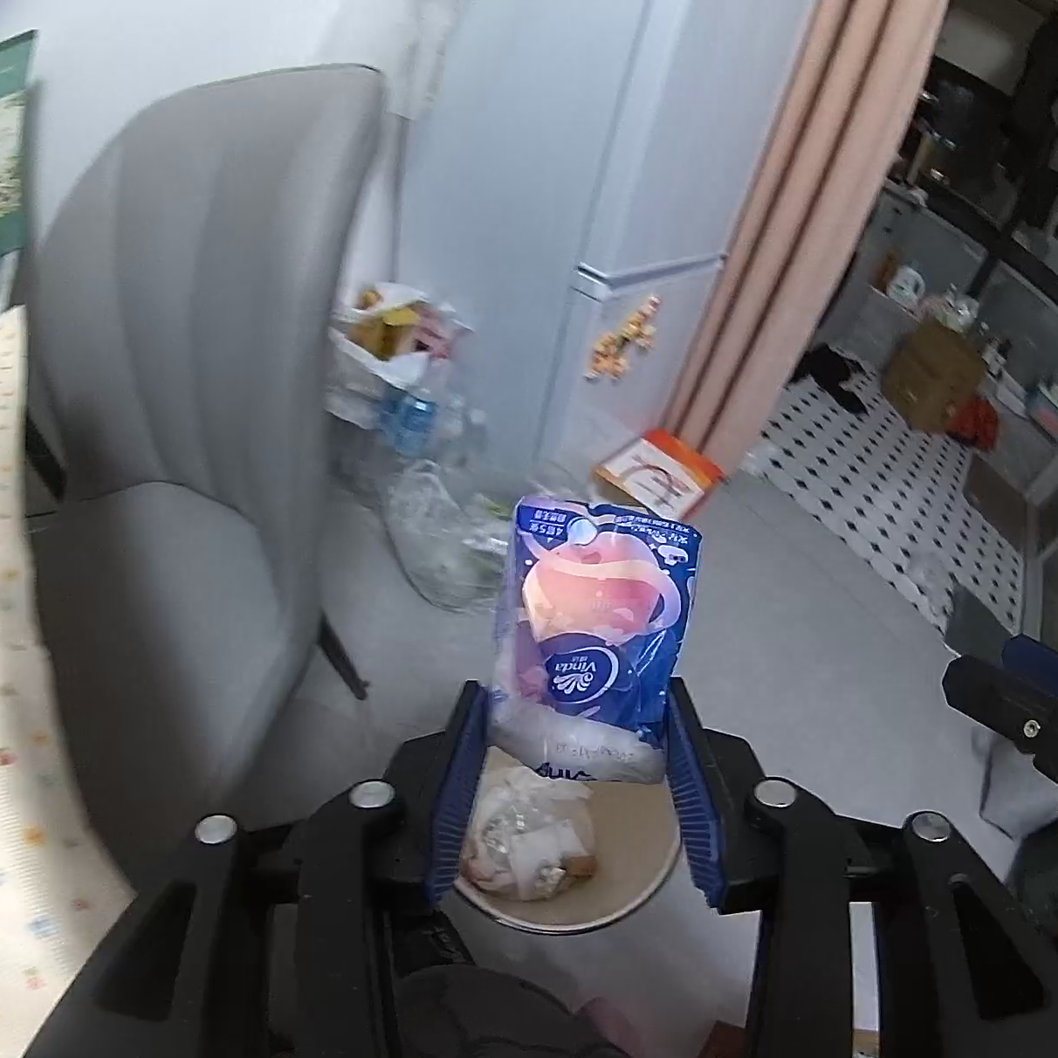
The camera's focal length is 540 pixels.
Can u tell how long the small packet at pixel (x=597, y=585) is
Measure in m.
0.070
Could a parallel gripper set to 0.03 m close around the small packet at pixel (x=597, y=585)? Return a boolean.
False
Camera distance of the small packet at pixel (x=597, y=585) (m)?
0.128
